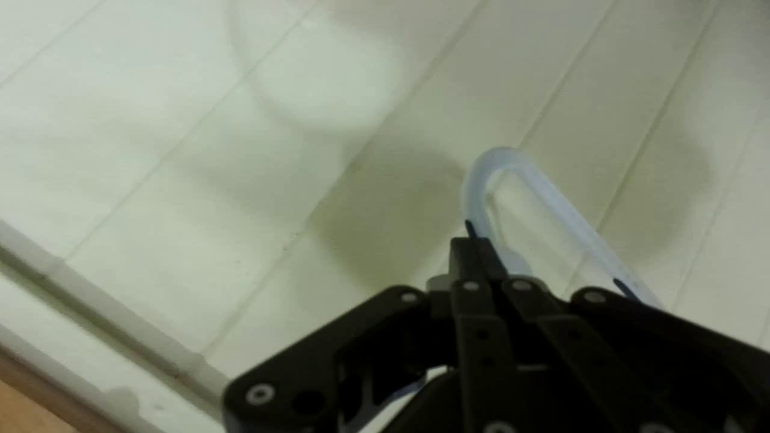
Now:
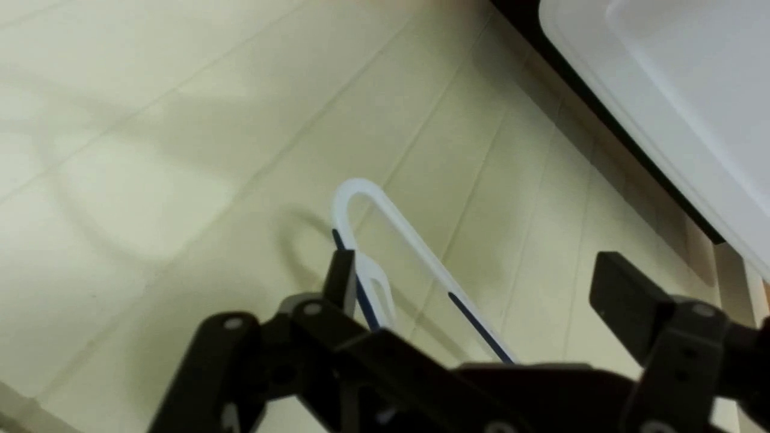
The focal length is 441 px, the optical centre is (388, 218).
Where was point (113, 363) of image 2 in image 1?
[256, 321]
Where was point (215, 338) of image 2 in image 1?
on the gripper
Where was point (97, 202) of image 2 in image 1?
[230, 158]
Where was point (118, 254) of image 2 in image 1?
[252, 212]
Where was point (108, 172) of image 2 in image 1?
[238, 125]
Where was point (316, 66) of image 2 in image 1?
out of view
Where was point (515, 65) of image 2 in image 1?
out of view
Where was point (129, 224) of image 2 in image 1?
[260, 180]
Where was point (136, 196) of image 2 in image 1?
[266, 149]
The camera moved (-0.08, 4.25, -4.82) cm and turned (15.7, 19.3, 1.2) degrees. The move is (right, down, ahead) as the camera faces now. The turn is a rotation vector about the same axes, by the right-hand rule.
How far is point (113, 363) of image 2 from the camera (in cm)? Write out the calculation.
In image 1: (256, 321)
Lens distortion: small
With the camera's turn undone = (256, 321) rotated by (-15.7, -19.3, -1.2) degrees = (39, 505)
Disparity in y = 505 - 363 = 142 px
Pixels from centre = 505 - 218 = 287 px
Depth = (focal length * move down - pixels from centre * move ahead) / disparity = (441 * 4.25 - 287 * (-4.82)) / 142 = (1874.25 - (-1383.34)) / 142 = 3257.59 / 142 = 22.9 cm
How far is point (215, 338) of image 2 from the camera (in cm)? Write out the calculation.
In image 1: it moves with the camera, so can't triangulate
Estimated depth ≈ 10.1 cm
